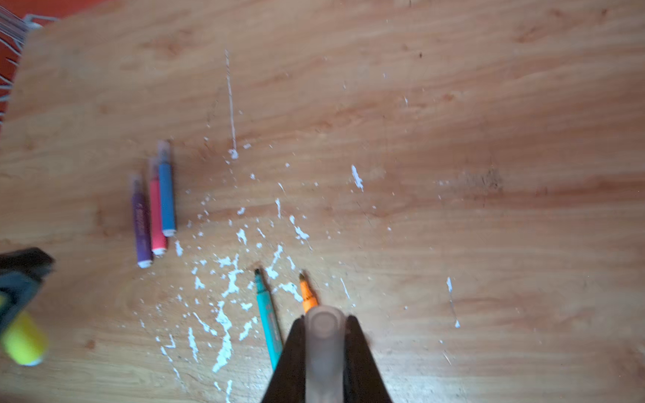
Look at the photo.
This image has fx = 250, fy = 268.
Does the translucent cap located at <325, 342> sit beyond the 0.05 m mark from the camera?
yes
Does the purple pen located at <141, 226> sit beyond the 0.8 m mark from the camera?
no
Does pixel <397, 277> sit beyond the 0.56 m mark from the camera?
no
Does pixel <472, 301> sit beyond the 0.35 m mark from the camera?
no
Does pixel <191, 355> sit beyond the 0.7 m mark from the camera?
no
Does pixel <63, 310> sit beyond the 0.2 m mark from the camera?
yes
